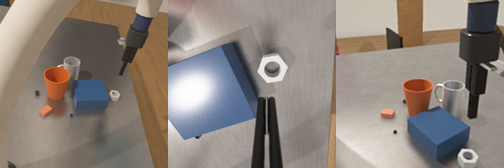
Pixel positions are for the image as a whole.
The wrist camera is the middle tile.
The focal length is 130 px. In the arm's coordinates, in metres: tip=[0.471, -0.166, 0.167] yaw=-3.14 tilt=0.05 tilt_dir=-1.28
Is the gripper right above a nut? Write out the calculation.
Nut: pixel (276, 75)
Spot straight below the gripper: (267, 65)
Gap right in the picture ≈ 0.013 m
Gap up in the picture ≈ -0.012 m
Picture right, in the arm's axes = (cos(yaw), sin(yaw)) = (cos(-3.14), sin(-3.14)) = (-1.000, -0.002)
Picture up, in the arm's axes = (-sin(yaw), cos(yaw)) = (0.002, -1.000)
Move = gap right × picture right + gap up × picture up = 0.013 × (-1.000, -0.002) + (-0.012) × (0.002, -1.000) = (-0.013, 0.012) m
Goal = tip + move = (0.471, -0.166) + (-0.013, 0.012) = (0.458, -0.154) m
Distance to move = √((-0.013)² + 0.012²) = 0.018 m
Lined up (within 0.02 m)? 0.018 < 0.02, so yes
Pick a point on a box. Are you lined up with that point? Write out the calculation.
Box: pixel (204, 92)
Spot straight below the gripper: (267, 65)
Gap right in the picture ≈ -0.082 m
Gap up in the picture ≈ -0.025 m
Picture right, in the arm's axes = (cos(yaw), sin(yaw)) = (cos(-3.14), sin(-3.14)) = (-1.000, -0.002)
Picture up, in the arm's axes = (-sin(yaw), cos(yaw)) = (0.002, -1.000)
Move = gap right × picture right + gap up × picture up = -0.082 × (-1.000, -0.002) + (-0.025) × (0.002, -1.000) = (0.082, 0.025) m
Goal = tip + move = (0.471, -0.166) + (0.082, 0.025) = (0.553, -0.141) m
Distance to move = √(0.082² + 0.025²) = 0.086 m
Lined up (within 0.02 m)? 0.086 ≥ 0.02, so no
